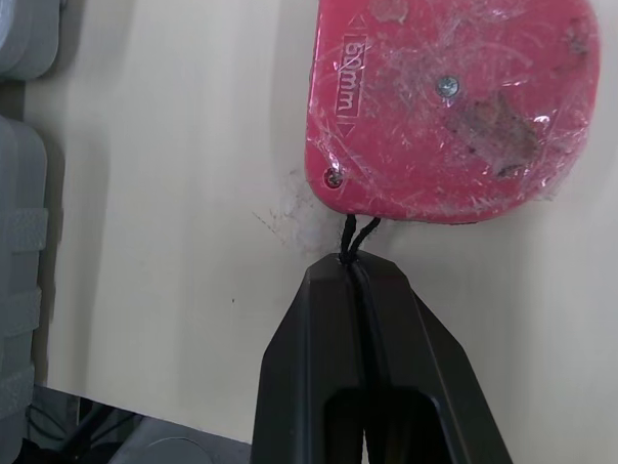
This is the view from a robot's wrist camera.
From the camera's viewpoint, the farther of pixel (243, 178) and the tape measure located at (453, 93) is pixel (243, 178).
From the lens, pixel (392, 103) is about 8.1 cm away.
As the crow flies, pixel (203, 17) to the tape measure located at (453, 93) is 7.7 cm.
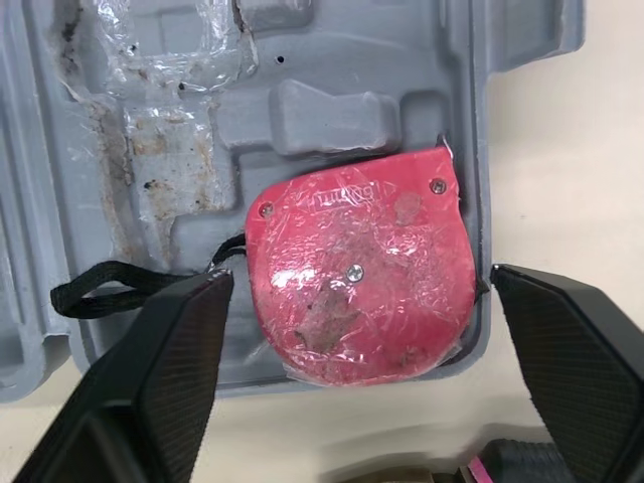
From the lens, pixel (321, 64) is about 11.7 cm away.
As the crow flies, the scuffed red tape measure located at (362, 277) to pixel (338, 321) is 1.3 cm.
